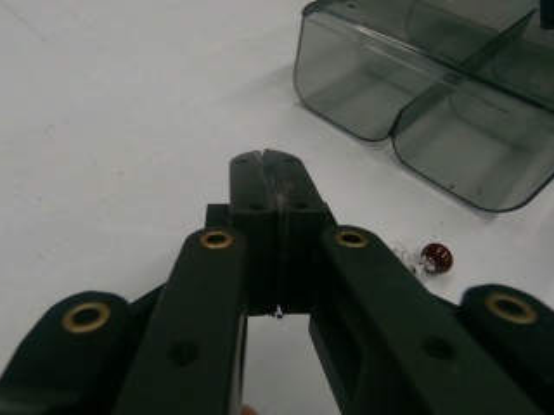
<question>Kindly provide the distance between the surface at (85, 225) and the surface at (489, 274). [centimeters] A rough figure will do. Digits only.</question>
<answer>15</answer>
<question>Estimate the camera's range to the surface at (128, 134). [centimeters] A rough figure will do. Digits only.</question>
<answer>17</answer>
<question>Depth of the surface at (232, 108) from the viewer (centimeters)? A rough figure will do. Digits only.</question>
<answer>20</answer>
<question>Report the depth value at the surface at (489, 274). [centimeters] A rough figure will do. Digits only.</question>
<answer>15</answer>
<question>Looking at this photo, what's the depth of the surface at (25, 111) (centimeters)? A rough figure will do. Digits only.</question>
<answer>17</answer>
